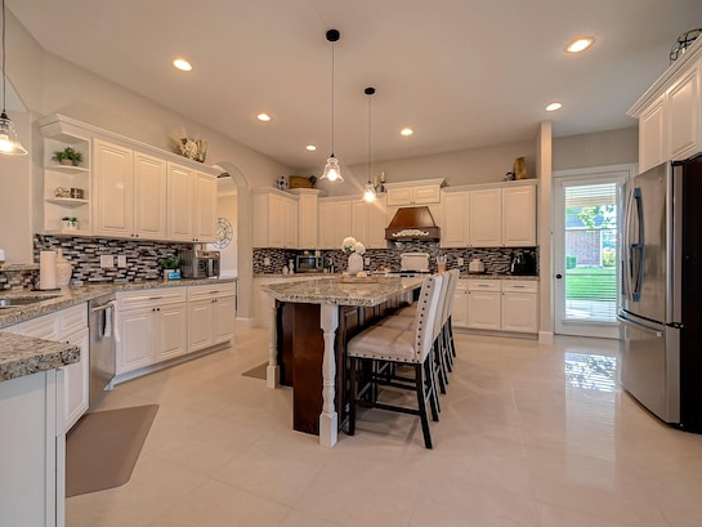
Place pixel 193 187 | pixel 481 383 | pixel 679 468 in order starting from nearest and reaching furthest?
pixel 679 468 < pixel 481 383 < pixel 193 187

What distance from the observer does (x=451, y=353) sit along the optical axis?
373 cm

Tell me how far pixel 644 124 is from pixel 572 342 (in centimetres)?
287

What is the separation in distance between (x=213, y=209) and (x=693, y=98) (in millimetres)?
4374

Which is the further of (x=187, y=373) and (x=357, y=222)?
(x=357, y=222)

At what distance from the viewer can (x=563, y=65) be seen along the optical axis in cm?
316

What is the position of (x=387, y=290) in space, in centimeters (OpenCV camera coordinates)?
(25, 19, 238)

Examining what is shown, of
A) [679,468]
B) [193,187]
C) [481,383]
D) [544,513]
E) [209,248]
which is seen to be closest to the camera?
[544,513]

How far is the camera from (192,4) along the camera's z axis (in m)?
2.29

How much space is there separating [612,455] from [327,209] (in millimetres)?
5013

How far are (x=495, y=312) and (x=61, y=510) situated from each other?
15.8ft

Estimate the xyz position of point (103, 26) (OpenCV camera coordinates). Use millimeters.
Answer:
(-1924, -1839, 2496)

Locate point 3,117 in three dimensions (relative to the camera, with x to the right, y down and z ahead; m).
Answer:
(-2.15, -0.90, 1.95)

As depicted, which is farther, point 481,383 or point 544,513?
point 481,383

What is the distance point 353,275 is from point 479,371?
1.57 meters

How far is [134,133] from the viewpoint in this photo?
3470mm

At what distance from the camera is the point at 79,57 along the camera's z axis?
2861 millimetres

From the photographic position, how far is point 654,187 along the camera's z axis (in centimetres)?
242

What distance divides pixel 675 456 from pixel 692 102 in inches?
85.5

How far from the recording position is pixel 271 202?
210 inches

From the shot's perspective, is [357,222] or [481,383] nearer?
[481,383]

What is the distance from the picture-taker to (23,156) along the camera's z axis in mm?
2642

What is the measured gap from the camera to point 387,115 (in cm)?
418
